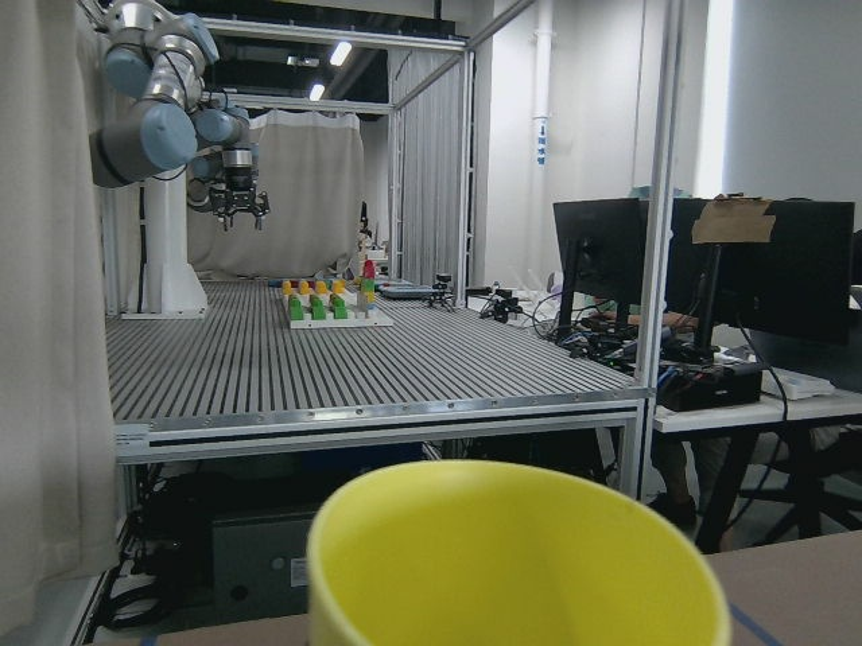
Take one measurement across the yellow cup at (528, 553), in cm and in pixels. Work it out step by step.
True size ≈ 6.4 cm
Opposite edges: (309, 553), (698, 553)
Size in pixels = 698 − 309 = 389 px
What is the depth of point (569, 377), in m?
1.276
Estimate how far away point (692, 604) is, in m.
0.098
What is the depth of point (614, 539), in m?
0.123
